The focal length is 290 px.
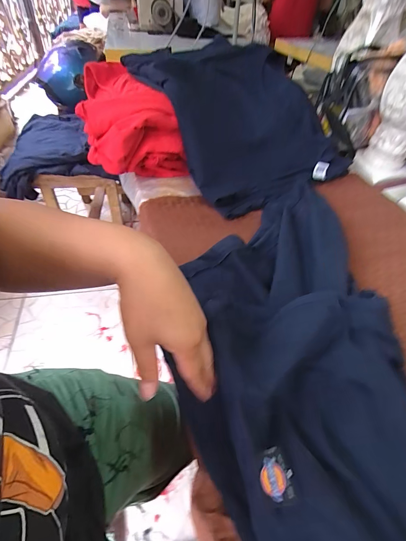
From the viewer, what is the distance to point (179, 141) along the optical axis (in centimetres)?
54.7

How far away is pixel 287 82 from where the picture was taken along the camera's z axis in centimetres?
62.7

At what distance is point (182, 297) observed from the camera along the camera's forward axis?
0.23m

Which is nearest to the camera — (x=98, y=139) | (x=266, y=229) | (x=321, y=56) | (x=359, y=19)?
(x=266, y=229)

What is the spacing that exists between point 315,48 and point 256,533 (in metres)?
1.35

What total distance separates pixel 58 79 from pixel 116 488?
1427mm

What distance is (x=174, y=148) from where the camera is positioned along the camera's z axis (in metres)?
0.54

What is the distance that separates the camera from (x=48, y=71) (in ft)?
4.05

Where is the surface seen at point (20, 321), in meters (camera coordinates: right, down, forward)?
(-0.697, 0.197, 1.101)

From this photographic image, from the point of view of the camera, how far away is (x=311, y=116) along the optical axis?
0.64 metres

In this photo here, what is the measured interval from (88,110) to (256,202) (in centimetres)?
35.6

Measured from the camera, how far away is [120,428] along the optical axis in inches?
15.75

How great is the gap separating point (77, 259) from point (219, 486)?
239mm

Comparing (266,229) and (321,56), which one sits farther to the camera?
(321,56)

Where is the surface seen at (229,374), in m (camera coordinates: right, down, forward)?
(0.025, 0.101, 0.277)

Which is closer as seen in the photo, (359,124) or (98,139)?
(98,139)

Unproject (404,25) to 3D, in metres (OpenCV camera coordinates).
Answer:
(0.520, -0.634, 0.744)

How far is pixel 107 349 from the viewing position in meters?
1.06

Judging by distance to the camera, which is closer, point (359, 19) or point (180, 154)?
point (180, 154)

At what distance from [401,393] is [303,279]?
172 mm

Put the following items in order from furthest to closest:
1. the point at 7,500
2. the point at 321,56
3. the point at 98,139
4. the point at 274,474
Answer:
the point at 321,56 > the point at 98,139 > the point at 274,474 > the point at 7,500

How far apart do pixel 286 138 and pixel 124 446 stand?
25.99 inches

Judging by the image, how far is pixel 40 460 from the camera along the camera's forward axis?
23.0cm
